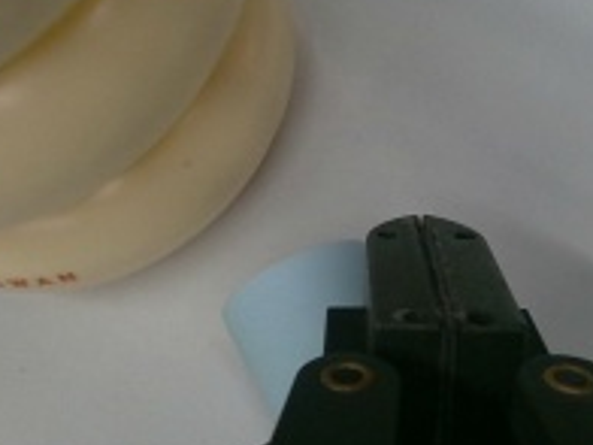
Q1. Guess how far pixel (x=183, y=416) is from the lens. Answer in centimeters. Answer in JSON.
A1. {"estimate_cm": 13.6}

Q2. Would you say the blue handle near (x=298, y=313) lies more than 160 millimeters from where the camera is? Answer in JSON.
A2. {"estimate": false}

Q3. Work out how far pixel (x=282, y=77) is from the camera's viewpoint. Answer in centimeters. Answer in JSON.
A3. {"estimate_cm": 13.8}

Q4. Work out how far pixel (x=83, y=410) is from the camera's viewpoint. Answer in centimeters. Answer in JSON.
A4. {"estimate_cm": 14.3}

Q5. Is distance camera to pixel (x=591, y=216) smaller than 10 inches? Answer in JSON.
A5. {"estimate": true}

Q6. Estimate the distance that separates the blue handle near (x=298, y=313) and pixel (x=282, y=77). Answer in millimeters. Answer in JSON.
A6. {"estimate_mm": 63}

